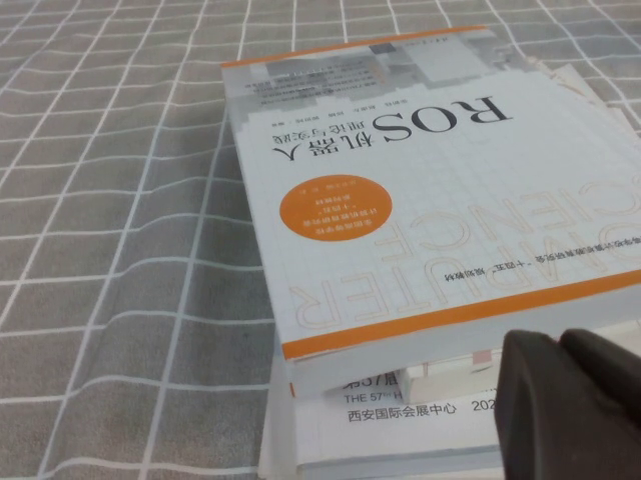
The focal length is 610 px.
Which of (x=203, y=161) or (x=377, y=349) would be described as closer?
(x=377, y=349)

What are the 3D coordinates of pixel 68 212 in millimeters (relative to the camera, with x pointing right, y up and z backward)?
(-157, 21, -379)

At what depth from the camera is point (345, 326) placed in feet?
0.711

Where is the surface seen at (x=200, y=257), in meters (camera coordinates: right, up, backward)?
(-0.065, -0.006, -0.327)

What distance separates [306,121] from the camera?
1.120 feet

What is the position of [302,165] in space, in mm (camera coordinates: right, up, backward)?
(-10, 40, -305)

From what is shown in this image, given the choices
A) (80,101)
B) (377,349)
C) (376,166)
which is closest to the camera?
(377,349)

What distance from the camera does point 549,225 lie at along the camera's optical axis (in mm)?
252

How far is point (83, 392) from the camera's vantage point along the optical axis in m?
0.265

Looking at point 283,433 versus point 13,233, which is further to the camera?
point 13,233

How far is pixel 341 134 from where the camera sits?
0.327 metres

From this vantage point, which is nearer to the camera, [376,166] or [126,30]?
[376,166]

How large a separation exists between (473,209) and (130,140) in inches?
10.78

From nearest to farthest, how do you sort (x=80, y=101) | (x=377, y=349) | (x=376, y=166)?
1. (x=377, y=349)
2. (x=376, y=166)
3. (x=80, y=101)

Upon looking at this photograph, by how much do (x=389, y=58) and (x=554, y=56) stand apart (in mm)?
216

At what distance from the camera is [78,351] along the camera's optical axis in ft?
0.962

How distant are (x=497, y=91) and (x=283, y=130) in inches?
4.90

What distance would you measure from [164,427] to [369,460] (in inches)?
3.39

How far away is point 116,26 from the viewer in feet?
2.012

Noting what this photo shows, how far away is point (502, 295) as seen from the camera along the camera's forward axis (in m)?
0.222

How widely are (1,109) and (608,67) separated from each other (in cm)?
49.5

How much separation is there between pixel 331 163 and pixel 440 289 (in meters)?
0.104

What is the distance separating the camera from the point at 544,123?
0.317m
